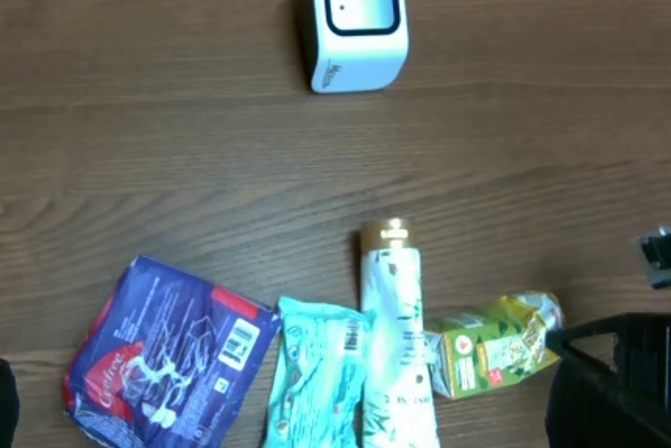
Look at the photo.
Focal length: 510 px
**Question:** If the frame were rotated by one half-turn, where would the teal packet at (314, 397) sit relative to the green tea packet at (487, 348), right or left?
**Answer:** Right.

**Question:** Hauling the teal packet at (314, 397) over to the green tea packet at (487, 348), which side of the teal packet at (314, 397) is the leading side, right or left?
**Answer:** Right.

